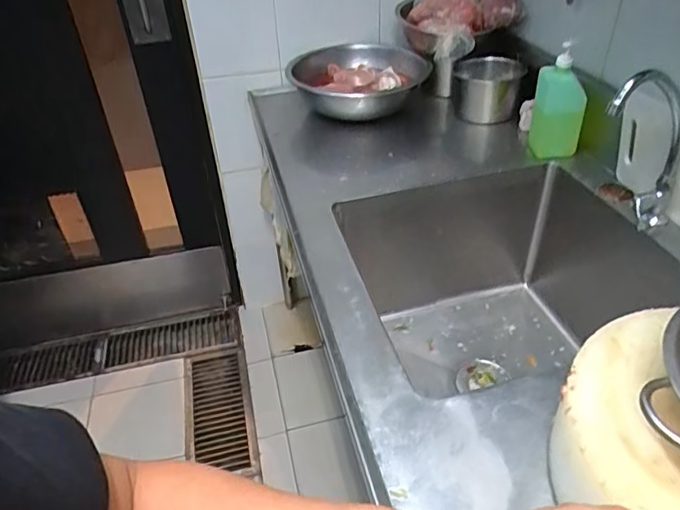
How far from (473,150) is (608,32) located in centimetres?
38.7

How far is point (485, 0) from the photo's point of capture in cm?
122.5

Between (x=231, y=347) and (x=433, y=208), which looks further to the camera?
(x=231, y=347)

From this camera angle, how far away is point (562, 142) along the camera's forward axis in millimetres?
1114

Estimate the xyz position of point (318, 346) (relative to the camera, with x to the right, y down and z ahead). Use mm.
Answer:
(-74, 315, 1801)

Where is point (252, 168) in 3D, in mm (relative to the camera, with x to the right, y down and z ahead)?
(-277, -275, 1657)

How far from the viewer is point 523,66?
128.6 cm

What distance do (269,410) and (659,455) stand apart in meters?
1.486

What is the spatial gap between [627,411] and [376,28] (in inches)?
63.67

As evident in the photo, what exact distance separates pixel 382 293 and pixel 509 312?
1.008 ft

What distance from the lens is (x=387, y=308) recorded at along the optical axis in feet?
4.157

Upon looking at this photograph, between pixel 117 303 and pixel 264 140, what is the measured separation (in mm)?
884

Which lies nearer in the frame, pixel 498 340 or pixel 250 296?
pixel 498 340

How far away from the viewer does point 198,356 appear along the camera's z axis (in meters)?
1.815

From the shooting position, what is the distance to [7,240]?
1630mm

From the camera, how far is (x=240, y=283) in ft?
6.463

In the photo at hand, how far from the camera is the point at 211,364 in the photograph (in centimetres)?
181.0

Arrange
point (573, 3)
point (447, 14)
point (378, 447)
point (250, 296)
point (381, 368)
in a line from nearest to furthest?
point (378, 447) < point (381, 368) < point (573, 3) < point (447, 14) < point (250, 296)

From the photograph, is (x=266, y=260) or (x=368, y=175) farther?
(x=266, y=260)

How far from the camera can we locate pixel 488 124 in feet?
4.219

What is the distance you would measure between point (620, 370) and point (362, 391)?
0.300 meters

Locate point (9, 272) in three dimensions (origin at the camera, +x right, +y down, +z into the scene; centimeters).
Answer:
(-107.1, 5.7, 169.6)

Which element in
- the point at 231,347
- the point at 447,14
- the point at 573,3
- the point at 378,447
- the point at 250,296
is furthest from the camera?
the point at 250,296
